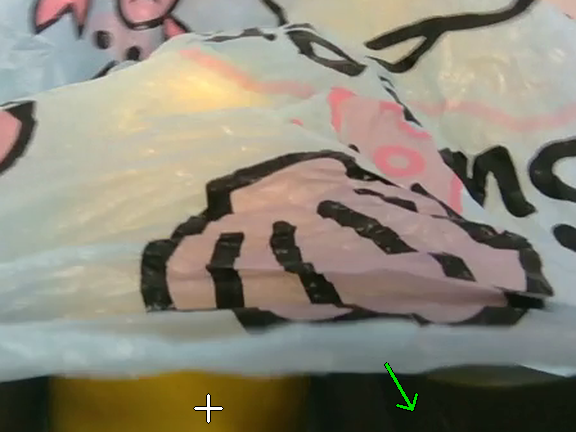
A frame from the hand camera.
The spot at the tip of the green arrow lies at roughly 6.6 cm from the camera.
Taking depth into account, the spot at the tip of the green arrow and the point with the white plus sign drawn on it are 3.1 cm apart.
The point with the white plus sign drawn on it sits 8.3 cm from the camera.
